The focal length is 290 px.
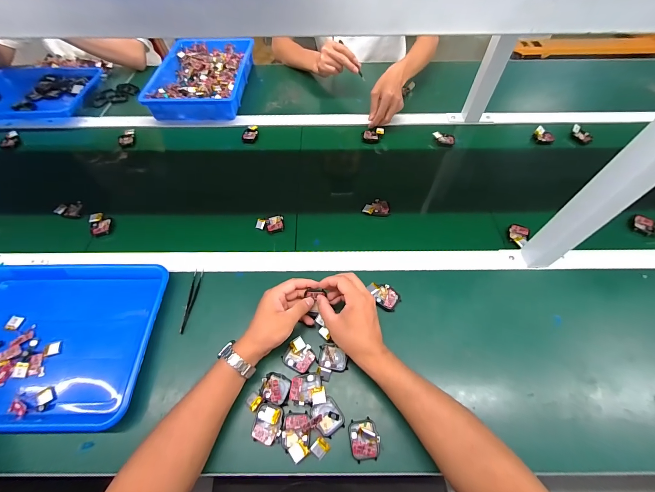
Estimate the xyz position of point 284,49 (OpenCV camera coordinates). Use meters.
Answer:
(-0.129, -0.589, 0.873)

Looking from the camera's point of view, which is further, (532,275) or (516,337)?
(532,275)

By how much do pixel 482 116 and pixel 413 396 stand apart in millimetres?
728

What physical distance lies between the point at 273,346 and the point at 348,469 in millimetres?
184

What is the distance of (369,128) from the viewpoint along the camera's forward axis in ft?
2.45

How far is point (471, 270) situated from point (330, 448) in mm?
372

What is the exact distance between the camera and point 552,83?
1.07 m

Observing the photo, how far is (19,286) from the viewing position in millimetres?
517

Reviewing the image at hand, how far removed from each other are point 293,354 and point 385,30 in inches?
16.48

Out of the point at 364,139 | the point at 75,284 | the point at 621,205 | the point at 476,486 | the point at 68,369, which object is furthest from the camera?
the point at 364,139

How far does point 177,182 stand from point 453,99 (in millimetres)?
915

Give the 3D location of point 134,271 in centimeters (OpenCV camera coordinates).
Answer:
(-33.4, 4.4, 50.4)

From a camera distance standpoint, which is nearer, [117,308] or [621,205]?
[621,205]

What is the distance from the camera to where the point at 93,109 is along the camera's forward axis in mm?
801

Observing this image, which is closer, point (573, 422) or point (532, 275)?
point (573, 422)

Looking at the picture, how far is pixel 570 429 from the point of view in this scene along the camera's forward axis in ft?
1.31

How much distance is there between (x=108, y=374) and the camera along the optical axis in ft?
1.46

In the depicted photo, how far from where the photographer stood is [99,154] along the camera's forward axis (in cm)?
102.5

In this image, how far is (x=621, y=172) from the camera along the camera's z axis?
361 millimetres

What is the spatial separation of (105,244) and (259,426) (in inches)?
17.32

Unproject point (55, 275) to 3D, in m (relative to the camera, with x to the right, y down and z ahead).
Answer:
(-0.476, 0.052, 0.508)

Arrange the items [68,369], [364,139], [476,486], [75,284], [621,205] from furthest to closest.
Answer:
[364,139] → [75,284] → [68,369] → [621,205] → [476,486]

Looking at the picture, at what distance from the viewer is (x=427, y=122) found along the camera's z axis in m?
0.77
